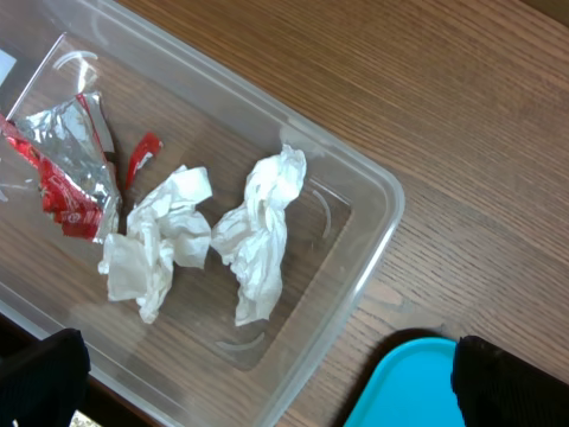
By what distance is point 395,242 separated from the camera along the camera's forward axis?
1.019 feet

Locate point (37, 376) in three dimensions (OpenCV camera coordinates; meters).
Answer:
(-0.049, 0.032, 0.074)

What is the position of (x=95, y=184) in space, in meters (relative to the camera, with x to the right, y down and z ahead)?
(-0.146, -0.022, 0.292)

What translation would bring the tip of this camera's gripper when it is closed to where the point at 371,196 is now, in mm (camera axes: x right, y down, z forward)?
(58, -45, 148)

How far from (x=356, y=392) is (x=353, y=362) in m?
0.02

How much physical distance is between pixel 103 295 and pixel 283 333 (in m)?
0.15

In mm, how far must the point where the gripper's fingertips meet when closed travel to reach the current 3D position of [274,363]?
230

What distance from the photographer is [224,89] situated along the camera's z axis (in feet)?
0.75

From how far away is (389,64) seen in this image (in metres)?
0.32

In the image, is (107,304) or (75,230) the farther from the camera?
(107,304)

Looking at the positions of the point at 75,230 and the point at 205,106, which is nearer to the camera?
the point at 75,230

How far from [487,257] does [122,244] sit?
0.921 feet

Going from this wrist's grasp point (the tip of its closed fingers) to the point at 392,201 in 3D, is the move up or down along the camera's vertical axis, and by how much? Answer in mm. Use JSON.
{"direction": "up", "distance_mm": 41}

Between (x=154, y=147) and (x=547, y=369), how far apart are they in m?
0.36

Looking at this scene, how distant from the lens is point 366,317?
0.31 metres

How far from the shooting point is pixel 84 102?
0.31 meters

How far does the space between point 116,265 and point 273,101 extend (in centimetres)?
16.2

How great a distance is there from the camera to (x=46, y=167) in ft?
0.90

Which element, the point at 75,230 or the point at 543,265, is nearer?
the point at 75,230

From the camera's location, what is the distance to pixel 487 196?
12.23 inches

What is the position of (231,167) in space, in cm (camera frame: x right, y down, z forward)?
(-4.3, -3.7, 31.4)

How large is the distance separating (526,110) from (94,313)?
39.0 cm

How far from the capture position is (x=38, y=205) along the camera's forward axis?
0.32 meters

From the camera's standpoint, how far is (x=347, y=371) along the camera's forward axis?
1.006ft

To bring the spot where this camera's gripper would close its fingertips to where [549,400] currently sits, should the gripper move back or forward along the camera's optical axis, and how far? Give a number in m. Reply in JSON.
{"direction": "back", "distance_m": 0.029}
